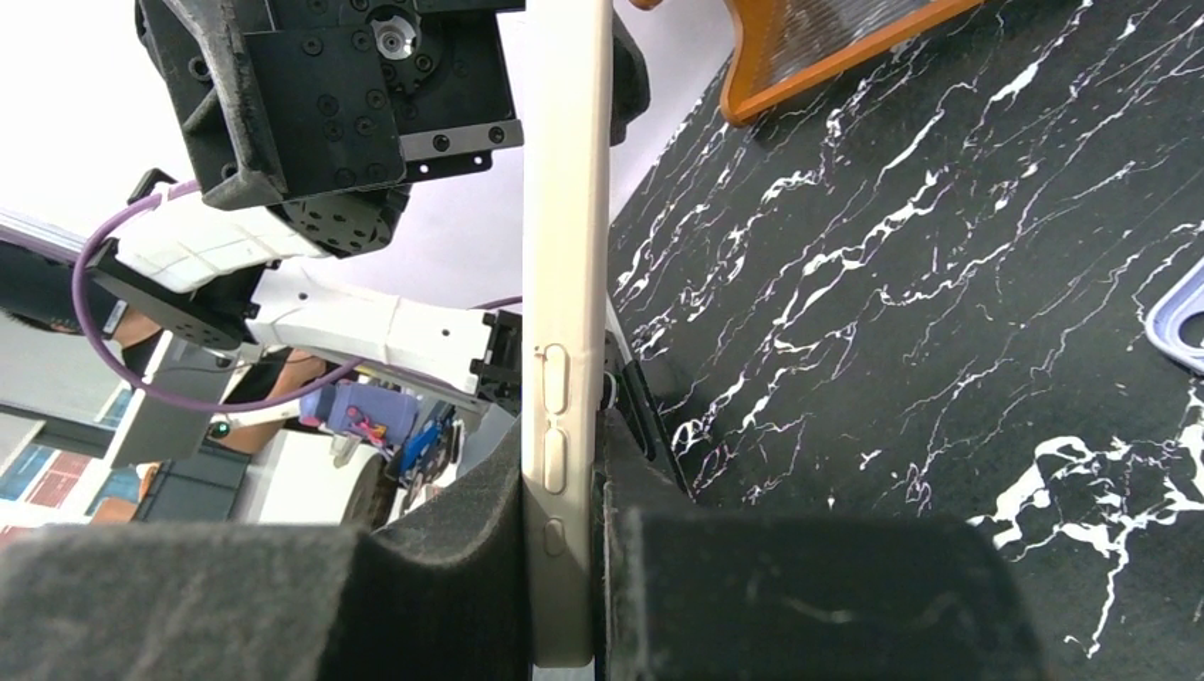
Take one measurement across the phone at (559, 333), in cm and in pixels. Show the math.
Physical size ≈ 1.2 cm
Edge pixels: (522, 333), (603, 334)
Apparent size = √((603 - 522)² + (334 - 333)²) = 81 px
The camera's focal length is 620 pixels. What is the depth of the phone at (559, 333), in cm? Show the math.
Depth = focal length · physical size / apparent size = 620 · 1.2 / 81 = 9.2 cm
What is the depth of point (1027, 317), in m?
0.31
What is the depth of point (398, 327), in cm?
52.0
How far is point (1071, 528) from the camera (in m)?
0.26
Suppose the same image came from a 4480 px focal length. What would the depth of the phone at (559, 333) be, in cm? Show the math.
Depth = focal length · physical size / apparent size = 4480 · 1.2 / 81 = 66.4 cm
